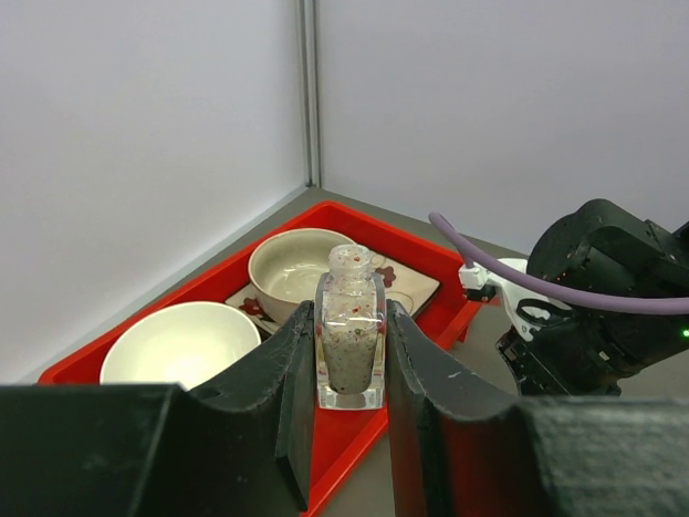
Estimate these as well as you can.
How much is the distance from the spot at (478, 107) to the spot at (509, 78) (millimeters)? Around 62 millimeters, point to point.
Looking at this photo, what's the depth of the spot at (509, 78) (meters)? It's roughly 0.613 meters from the lens.
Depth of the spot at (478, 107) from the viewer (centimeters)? It's about 65.8 centimeters away.
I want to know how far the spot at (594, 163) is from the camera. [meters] 0.605 meters from the camera.
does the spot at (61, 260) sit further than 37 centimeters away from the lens Yes
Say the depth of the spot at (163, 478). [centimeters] The depth is 3.7 centimeters.
